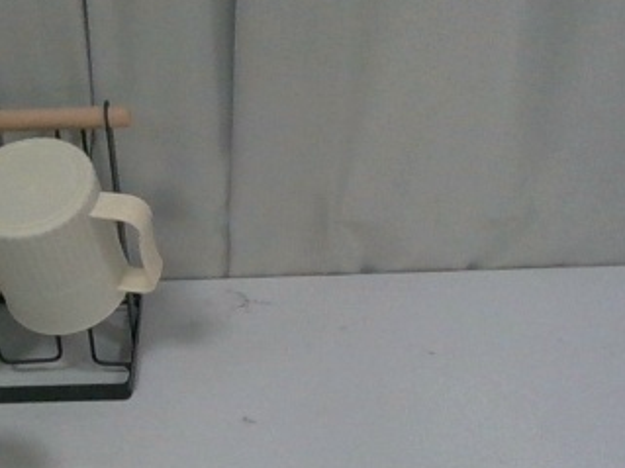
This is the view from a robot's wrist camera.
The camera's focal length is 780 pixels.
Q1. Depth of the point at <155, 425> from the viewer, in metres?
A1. 0.474

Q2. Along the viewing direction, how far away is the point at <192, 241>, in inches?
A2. 23.8

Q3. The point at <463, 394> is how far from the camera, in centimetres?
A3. 51.9

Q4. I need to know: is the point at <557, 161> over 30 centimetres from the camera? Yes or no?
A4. Yes

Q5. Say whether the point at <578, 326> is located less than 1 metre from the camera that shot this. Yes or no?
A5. Yes

